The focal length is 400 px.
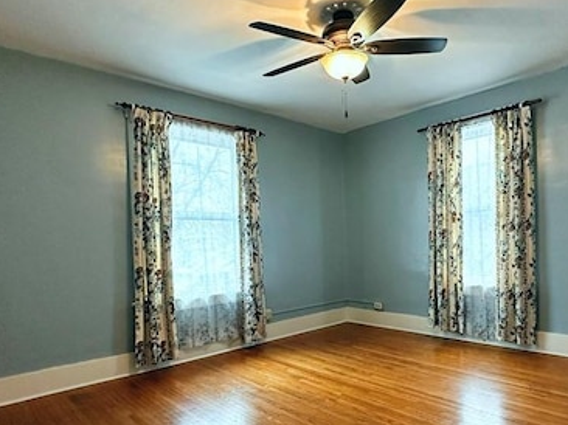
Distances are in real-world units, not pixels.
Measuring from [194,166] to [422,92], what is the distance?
248 cm

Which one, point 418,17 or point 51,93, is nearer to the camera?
point 418,17

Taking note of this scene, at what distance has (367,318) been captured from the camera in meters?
5.30

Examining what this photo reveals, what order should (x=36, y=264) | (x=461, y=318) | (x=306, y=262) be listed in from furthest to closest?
(x=306, y=262)
(x=461, y=318)
(x=36, y=264)

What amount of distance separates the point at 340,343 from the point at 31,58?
149 inches

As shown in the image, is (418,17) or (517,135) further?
(517,135)

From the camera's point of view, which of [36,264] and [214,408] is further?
[36,264]

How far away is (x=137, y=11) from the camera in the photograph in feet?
9.44

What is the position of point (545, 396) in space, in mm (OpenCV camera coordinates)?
(1812, 1272, 2467)

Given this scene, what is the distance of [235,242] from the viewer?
4465mm

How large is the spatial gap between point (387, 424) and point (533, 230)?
249 centimetres

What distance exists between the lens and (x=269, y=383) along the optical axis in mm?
3159

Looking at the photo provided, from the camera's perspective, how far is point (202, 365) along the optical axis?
3.84 m

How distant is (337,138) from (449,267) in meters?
2.44

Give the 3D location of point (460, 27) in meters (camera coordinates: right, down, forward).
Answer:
(1.28, -1.32, 2.94)

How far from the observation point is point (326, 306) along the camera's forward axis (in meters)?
5.33

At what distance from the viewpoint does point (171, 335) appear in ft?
12.5

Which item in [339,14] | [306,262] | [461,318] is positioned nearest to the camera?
[339,14]

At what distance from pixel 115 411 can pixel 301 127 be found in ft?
12.5

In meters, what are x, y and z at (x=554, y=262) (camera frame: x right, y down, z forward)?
(2.56, 0.48, 3.50)

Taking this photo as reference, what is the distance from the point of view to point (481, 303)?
397 cm

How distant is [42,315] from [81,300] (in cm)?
29

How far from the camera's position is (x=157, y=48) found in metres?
3.37
